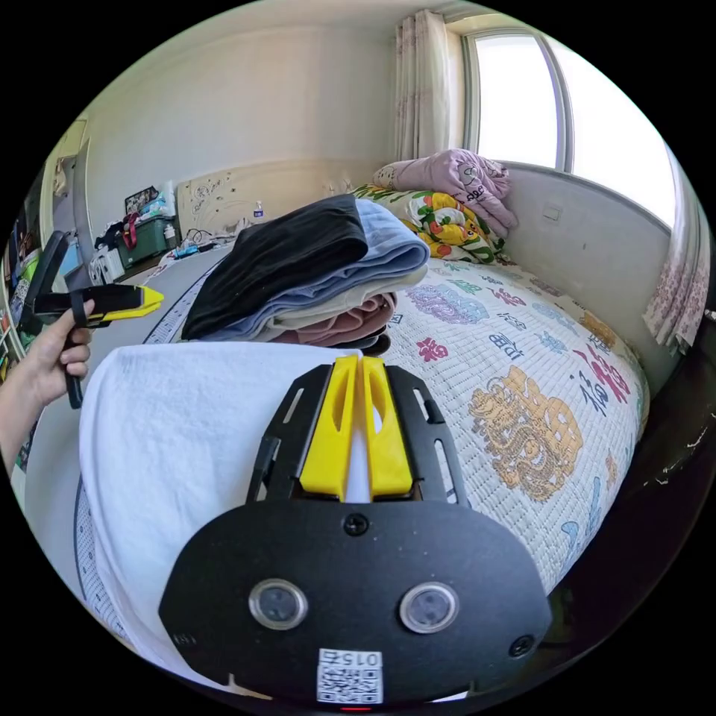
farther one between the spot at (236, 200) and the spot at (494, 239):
The spot at (236, 200)
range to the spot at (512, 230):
1055mm
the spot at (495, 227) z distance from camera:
1057mm
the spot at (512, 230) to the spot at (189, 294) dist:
1899mm
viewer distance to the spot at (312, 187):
1913mm
